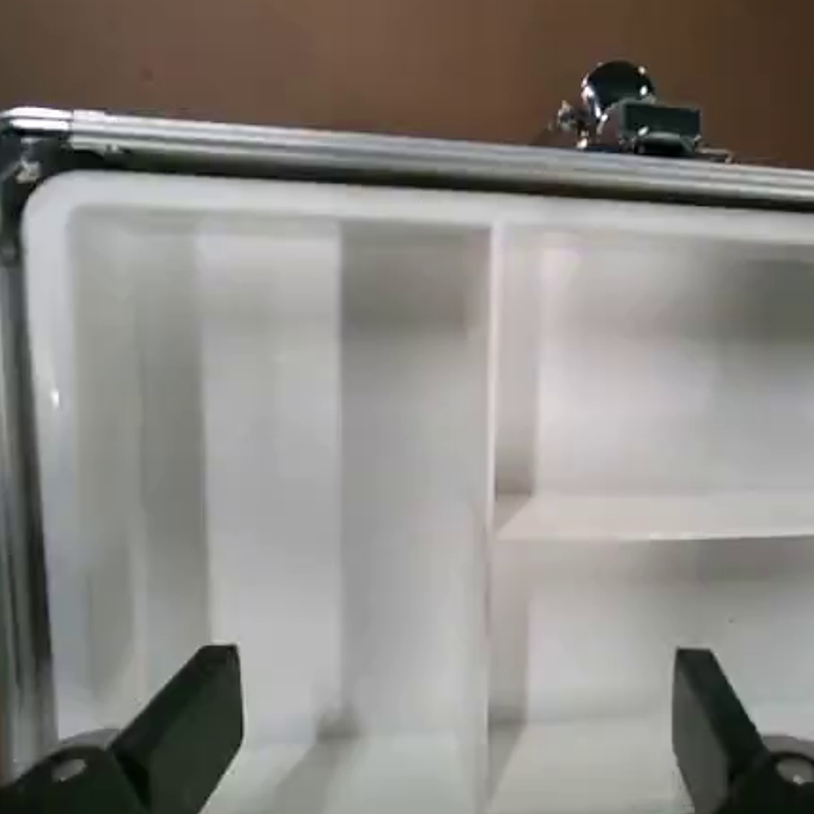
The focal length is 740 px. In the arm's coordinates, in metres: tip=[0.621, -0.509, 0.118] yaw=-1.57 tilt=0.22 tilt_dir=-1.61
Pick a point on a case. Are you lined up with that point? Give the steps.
Case: pixel (457, 428)
Going straight down, the gripper lands at: (441, 596)
Error right in the image ≈ 0.004 m
Error up in the image ≈ 0.044 m
Image right, in the arm's axes = (cos(yaw), sin(yaw)) = (cos(-1.57), sin(-1.57)) = (0.001, -1.000)
Image up, in the arm's axes = (-sin(yaw), cos(yaw)) = (1.000, 0.001)
Move = error right * image right + error up * image up = 0.004 * (0.001, -1.000) + 0.044 * (1.000, 0.001) = (0.044, -0.004) m
Target = tip + move = (0.621, -0.509) + (0.044, -0.004) = (0.665, -0.513) m
Distance to move = sqrt(0.044^2 + (-0.004)^2) = 0.044 m
Lined up (within 0.02 m)? 0.044 >= 0.02, so no
